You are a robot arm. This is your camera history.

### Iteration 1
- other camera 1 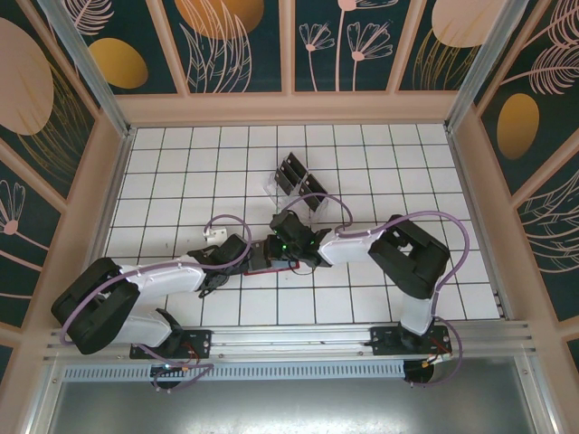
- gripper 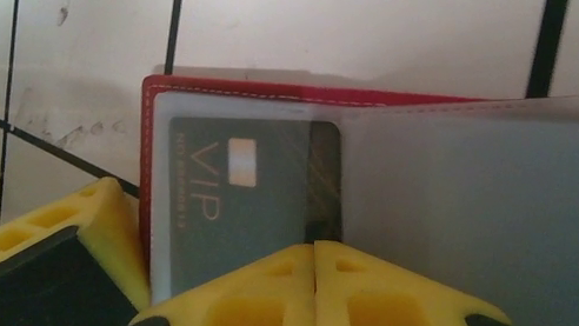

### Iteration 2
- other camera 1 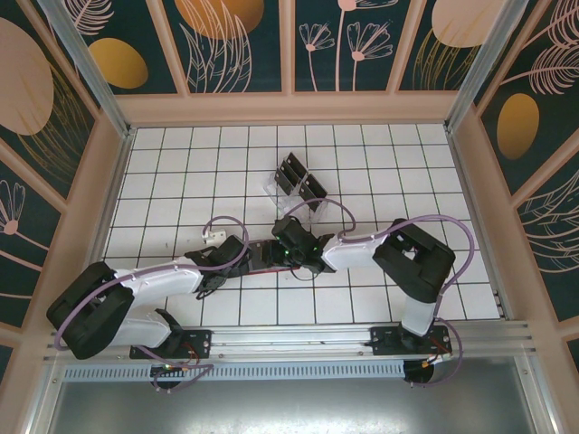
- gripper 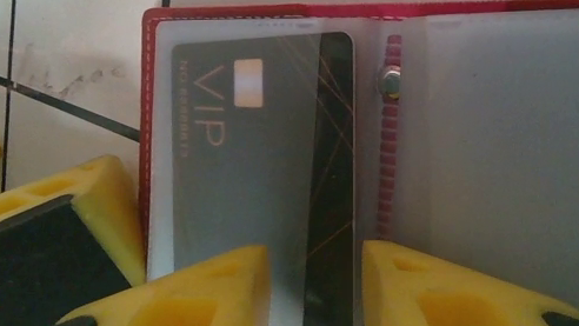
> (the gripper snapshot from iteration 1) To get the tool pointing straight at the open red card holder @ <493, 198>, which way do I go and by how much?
right 3.2 cm, then up 1.9 cm
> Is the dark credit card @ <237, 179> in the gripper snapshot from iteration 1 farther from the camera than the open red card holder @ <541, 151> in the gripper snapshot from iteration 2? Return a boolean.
true
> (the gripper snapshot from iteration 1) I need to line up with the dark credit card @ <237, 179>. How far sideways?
left 1.9 cm
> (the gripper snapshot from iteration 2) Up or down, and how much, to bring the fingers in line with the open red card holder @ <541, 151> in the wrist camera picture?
up 3.0 cm
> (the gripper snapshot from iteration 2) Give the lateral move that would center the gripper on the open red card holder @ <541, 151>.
right 3.8 cm
